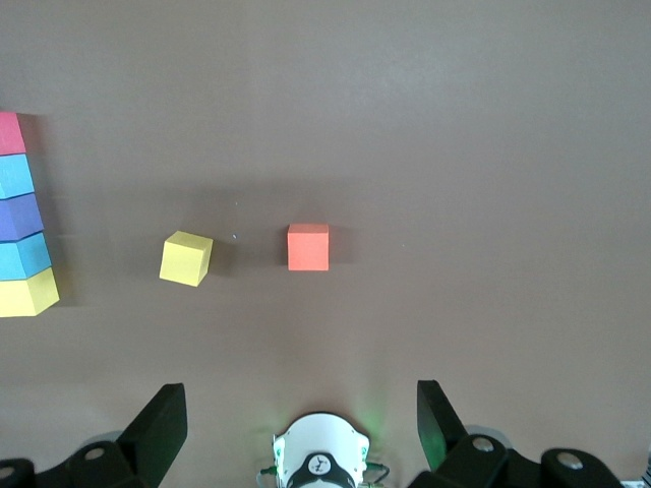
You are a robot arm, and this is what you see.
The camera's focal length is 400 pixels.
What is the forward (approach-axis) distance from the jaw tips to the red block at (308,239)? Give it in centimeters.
around 44.0 centimeters

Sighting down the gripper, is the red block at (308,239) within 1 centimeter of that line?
no

